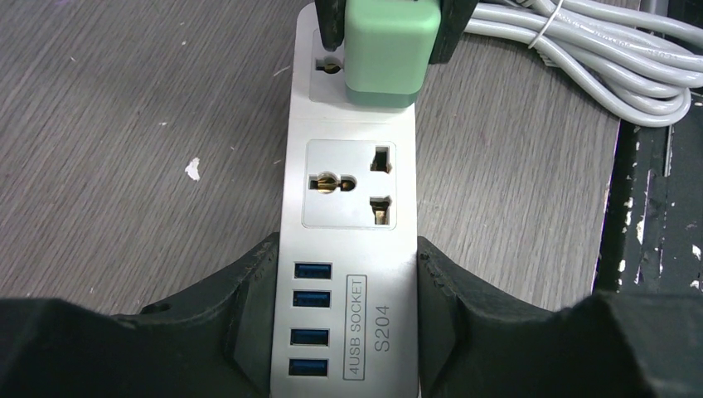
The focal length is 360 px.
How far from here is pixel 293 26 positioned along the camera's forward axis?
187 mm

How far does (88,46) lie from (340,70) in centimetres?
13.0

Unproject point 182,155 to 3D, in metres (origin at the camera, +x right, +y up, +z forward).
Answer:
(-0.077, 0.021, 0.162)

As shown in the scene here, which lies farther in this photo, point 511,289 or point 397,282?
point 511,289

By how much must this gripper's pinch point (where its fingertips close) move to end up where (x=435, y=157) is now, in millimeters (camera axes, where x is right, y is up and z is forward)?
(44, 39, 25)

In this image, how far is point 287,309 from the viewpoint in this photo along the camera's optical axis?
0.392ft

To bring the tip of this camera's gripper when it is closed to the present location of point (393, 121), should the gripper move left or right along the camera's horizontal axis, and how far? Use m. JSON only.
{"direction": "right", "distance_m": 0.018}

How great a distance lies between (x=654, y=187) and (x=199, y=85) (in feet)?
0.769

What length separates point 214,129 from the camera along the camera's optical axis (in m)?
0.167

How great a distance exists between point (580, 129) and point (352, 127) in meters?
0.132

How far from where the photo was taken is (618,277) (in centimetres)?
16.8

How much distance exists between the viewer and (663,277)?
0.169 m

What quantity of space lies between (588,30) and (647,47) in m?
0.029

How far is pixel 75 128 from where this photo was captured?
0.527ft

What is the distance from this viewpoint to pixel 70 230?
149mm

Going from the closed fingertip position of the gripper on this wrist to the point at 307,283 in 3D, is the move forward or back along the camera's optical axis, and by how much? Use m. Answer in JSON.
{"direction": "back", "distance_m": 0.028}

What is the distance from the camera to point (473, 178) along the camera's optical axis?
0.174m

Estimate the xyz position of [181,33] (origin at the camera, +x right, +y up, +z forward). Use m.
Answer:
(-0.085, 0.085, 0.179)

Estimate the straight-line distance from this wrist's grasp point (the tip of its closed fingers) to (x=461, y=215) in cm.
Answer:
5.8

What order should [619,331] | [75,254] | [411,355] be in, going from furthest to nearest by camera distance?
[75,254], [411,355], [619,331]

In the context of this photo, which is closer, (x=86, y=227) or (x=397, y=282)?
(x=397, y=282)

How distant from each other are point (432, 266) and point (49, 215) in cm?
15.8

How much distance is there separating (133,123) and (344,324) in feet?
0.435

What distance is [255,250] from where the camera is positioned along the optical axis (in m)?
0.124

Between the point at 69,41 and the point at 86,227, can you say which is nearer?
the point at 86,227

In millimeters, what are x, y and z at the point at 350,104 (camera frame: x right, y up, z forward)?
(0, 37, 137)

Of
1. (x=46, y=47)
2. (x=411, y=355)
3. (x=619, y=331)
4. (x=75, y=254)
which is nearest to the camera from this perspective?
(x=619, y=331)
